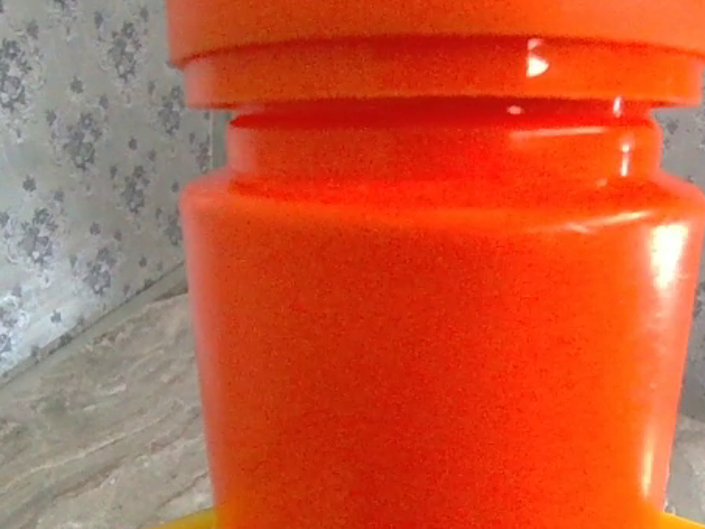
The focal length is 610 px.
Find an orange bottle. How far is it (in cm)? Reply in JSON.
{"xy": [442, 243], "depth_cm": 4.6}
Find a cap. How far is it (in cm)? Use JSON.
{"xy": [277, 21], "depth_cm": 4.6}
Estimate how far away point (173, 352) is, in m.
0.559
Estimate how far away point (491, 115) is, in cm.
4.8
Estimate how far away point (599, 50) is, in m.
0.047
